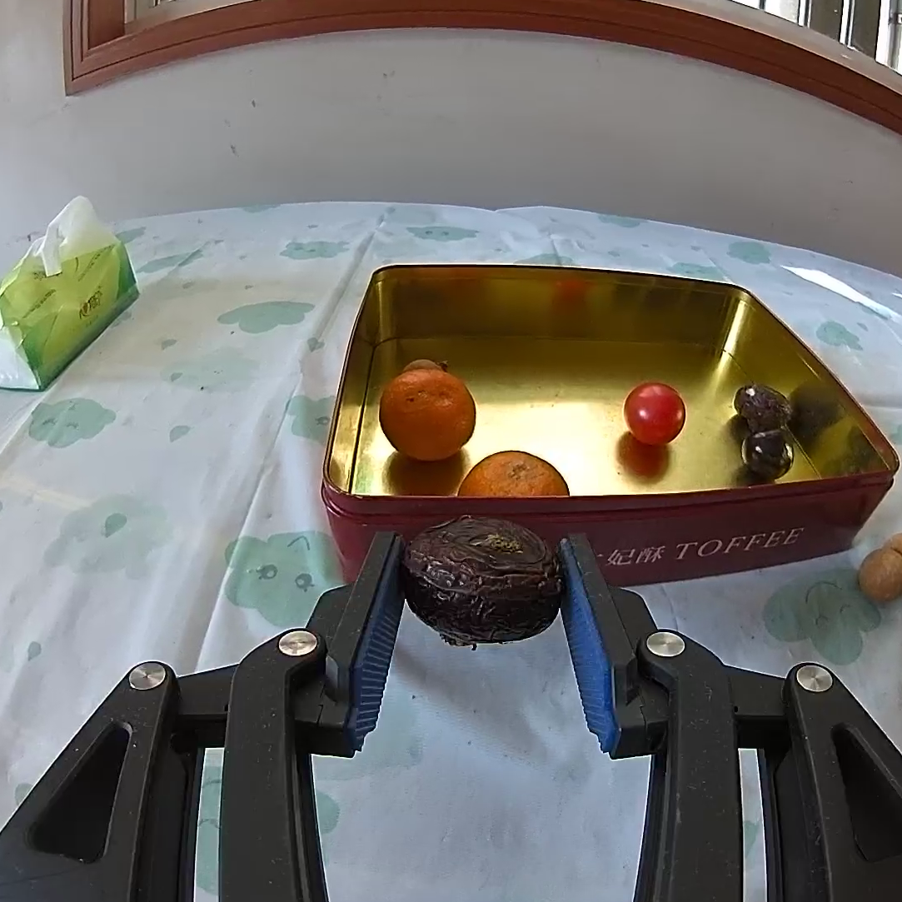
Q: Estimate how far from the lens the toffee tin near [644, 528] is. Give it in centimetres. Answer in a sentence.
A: From where the picture was taken, the toffee tin near [644, 528] is about 15.7 cm away.
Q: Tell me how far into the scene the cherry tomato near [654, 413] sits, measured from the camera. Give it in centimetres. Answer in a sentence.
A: The z-distance from the camera to the cherry tomato near [654, 413] is 23.0 cm.
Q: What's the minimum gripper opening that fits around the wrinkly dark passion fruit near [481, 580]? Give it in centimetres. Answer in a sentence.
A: Edge to edge, the wrinkly dark passion fruit near [481, 580] spans 3.4 cm.
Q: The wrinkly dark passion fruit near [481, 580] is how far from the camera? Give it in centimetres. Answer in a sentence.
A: Looking through the camera, the wrinkly dark passion fruit near [481, 580] is about 10.1 cm away.
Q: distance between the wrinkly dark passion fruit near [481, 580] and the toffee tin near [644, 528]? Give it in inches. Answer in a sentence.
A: The real-world distance between the wrinkly dark passion fruit near [481, 580] and the toffee tin near [644, 528] is approximately 3.0 in.
